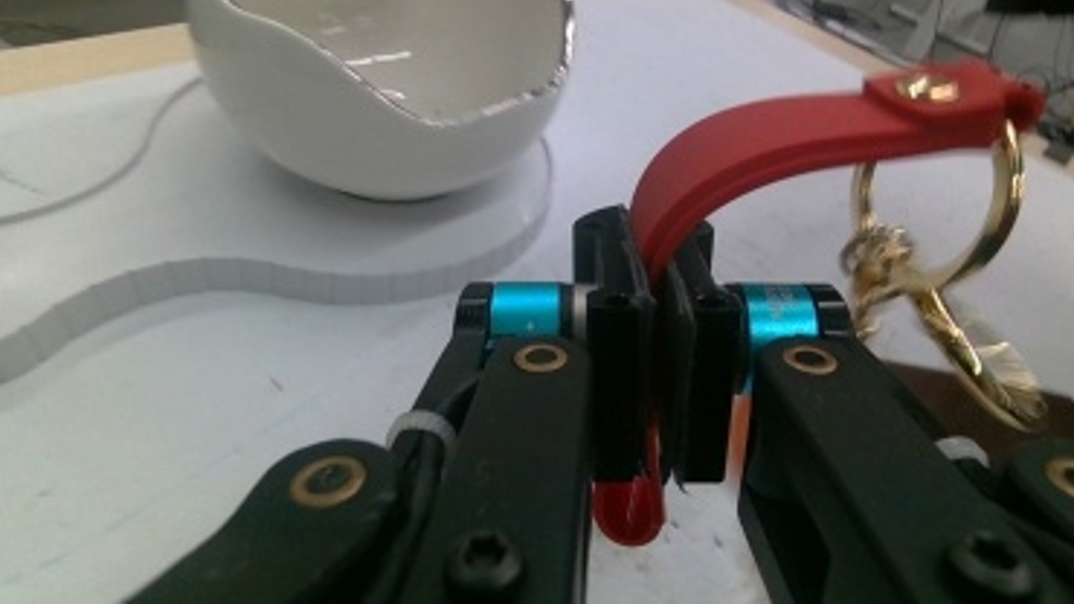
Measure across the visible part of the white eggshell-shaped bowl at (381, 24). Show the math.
Actual size ~ 12.9 cm
Opposite edges: (198, 53), (570, 53)
Apparent size = 570 - 198 = 372 px
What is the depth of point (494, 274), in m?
0.259
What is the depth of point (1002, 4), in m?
0.175
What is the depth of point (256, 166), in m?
0.252
